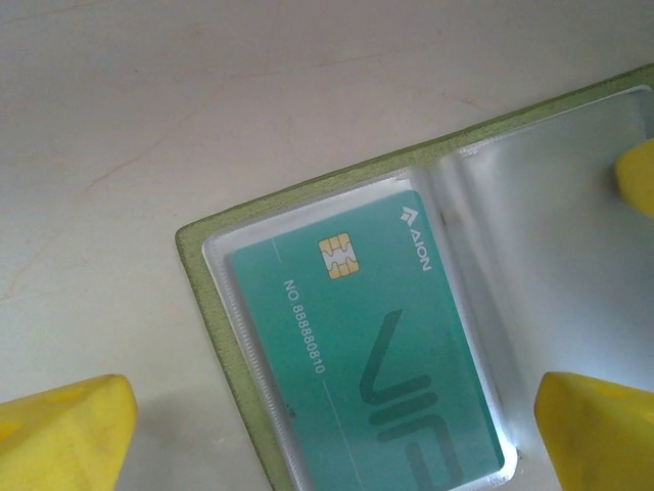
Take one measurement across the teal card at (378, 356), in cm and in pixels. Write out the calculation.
Physical size ≈ 5.7 cm
Edges: (279, 391), (462, 327)
Apparent size = √((462 − 279)² + (391 − 327)²) = 194 px
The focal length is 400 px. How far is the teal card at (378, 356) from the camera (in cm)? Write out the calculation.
Distance from the camera = focal length × physical size ÷ apparent size = 400 × 5.7 ÷ 194 = 11.8 cm
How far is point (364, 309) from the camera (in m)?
0.114
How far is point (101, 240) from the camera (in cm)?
11.6
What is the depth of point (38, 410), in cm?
7.4
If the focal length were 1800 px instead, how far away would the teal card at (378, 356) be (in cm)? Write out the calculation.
Distance from the camera = focal length × physical size ÷ apparent size = 1800 × 5.7 ÷ 194 = 52.9 cm
